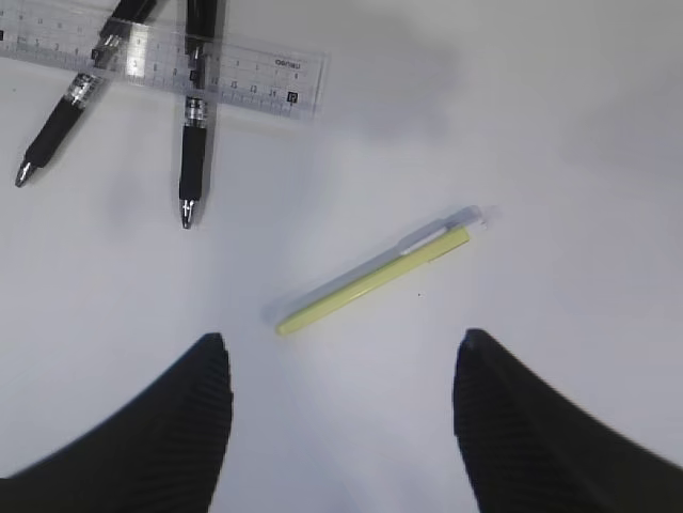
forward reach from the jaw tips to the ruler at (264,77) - 18 centimetres
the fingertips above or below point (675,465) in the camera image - above
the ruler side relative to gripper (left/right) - left
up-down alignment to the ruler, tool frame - up 4 centimetres
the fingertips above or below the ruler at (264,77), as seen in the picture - below
